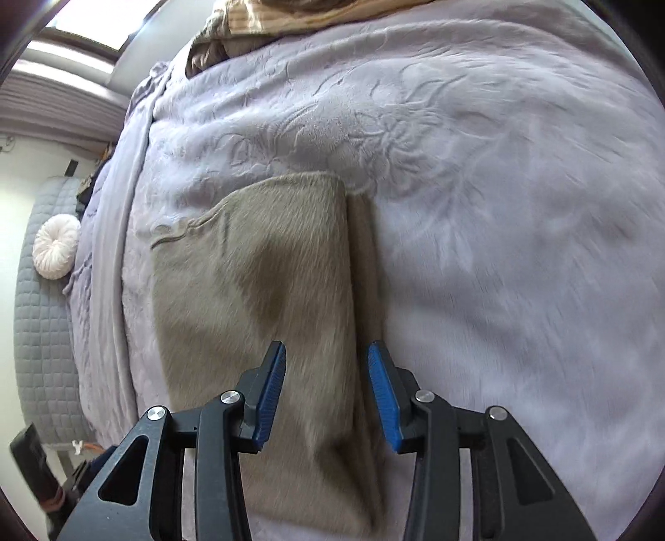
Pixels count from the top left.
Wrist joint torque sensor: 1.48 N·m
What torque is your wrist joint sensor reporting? 1.48 N·m
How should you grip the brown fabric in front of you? Pinch it gently by an edge or corner and lift slowly so that it doesn't bunch up.
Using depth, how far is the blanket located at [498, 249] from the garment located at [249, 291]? about 6.2 inches
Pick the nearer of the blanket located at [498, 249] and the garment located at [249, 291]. the blanket
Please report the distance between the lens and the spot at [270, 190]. about 6.7 inches
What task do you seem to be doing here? I seem to be folding or picking up a piece of cloth on a bed.
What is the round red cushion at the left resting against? It's cream-white, not red, and rests against a grey quilted surface.
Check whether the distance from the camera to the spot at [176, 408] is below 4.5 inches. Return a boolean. false
